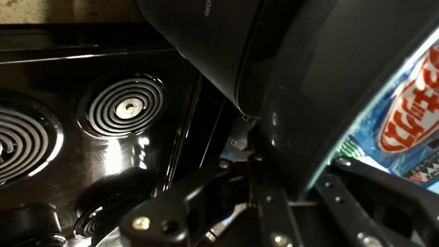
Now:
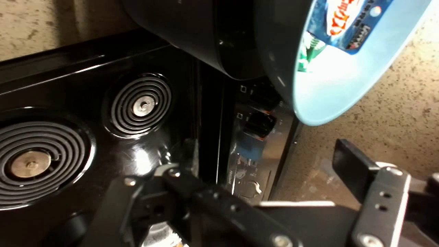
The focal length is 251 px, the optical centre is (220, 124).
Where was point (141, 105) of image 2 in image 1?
[126, 107]
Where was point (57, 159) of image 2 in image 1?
[10, 151]
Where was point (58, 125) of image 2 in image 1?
[20, 114]
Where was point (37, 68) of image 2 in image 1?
[9, 43]
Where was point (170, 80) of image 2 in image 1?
[166, 87]
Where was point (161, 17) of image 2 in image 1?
[178, 23]
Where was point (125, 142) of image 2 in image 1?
[98, 142]
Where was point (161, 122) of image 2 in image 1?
[144, 128]
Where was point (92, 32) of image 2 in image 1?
[89, 14]
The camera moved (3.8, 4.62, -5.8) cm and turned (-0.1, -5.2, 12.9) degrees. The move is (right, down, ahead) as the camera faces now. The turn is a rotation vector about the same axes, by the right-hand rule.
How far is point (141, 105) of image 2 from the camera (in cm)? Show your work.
Match in image 1: (126, 107)
Lens distortion: small
Corrected for the turn = (126, 107) rotated by (0.1, 5.2, -12.9) degrees = (150, 125)
Shift in y = 125 - 105 = 20 px
Pixels from centre = 125 - 124 = 1 px
Depth = (focal length * move down - pixels from centre * move ahead) / shift = (251 * 4.62 - 1 * (-5.8)) / 20 = (1159.62 - (-5.8)) / 20 = 1165.42 / 20 = 58.3 cm
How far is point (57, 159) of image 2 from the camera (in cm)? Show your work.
Match in image 1: (10, 151)
Lens distortion: small
Corrected for the turn = (10, 151) rotated by (0.1, 5.2, -12.9) degrees = (56, 190)
Shift in y = 190 - 159 = 31 px
Pixels from centre = 190 - 124 = 66 px
Depth = (focal length * move down - pixels from centre * move ahead) / shift = (251 * 4.62 - 66 * (-5.8)) / 31 = (1159.62 - (-382.8)) / 31 = 1542.42 / 31 = 49.8 cm
